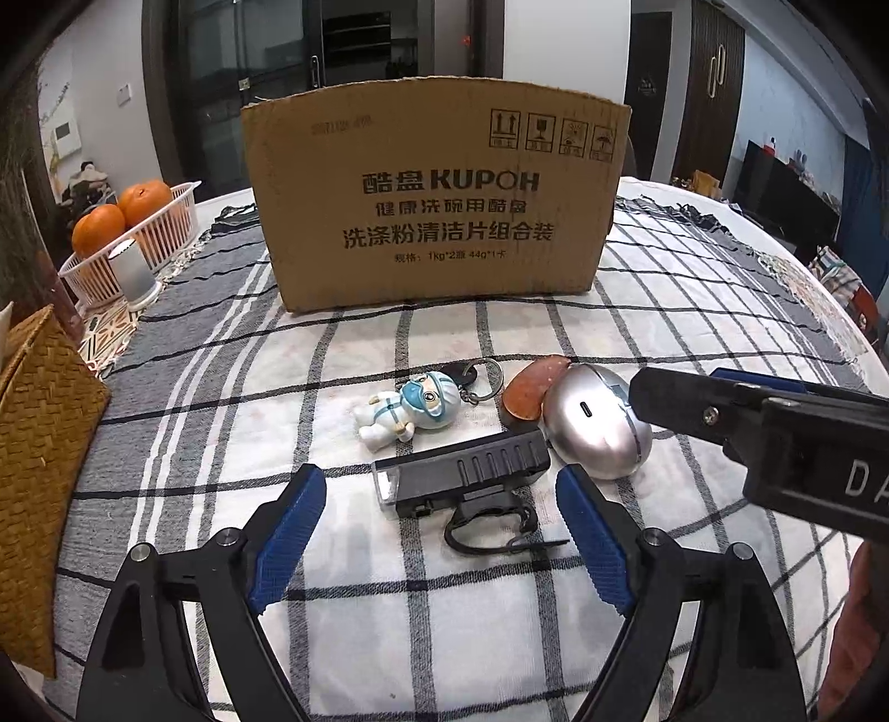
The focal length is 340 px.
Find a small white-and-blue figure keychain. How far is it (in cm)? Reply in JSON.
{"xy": [414, 409], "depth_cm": 15.1}
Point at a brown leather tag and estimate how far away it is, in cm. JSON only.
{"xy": [531, 386], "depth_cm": 17.2}
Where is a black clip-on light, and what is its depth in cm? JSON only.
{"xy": [467, 467], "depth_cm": 12.6}
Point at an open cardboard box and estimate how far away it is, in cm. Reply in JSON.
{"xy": [439, 206], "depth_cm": 18.0}
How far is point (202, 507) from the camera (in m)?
0.133
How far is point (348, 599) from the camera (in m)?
0.112
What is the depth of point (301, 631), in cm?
10.0
